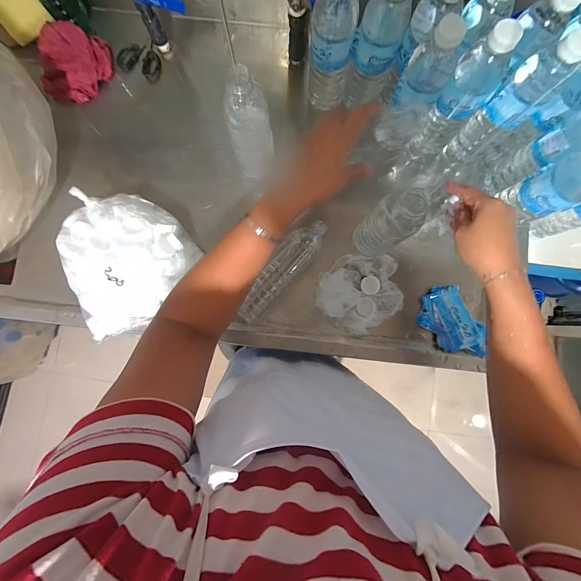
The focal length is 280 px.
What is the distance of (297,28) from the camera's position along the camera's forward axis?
0.46m

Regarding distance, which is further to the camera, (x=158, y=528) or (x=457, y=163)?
(x=457, y=163)

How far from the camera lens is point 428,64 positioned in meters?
0.35

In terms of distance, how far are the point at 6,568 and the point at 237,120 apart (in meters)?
0.41

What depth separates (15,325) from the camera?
42.24 inches

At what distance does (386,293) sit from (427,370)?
1040 millimetres

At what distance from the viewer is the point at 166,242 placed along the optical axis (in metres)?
0.45

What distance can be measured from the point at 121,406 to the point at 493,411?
408mm

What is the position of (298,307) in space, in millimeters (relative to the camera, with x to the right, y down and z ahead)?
(14, 30, 502)

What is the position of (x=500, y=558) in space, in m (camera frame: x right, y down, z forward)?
(0.141, 0.179, 0.188)

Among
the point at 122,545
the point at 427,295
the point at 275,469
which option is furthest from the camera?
the point at 427,295

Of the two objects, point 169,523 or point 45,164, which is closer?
point 169,523

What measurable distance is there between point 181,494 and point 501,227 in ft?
1.26

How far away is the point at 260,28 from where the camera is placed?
534 mm

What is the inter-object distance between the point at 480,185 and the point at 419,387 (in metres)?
1.09

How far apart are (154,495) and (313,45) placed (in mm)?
535

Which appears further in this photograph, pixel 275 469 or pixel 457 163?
pixel 457 163

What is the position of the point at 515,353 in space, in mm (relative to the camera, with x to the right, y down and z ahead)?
(248, 69, 309)

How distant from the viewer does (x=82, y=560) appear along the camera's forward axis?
0.13 metres

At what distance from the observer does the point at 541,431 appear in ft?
0.98

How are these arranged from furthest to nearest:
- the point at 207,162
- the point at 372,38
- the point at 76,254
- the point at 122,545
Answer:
the point at 207,162, the point at 76,254, the point at 372,38, the point at 122,545

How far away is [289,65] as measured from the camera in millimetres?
535

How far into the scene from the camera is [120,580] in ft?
0.42
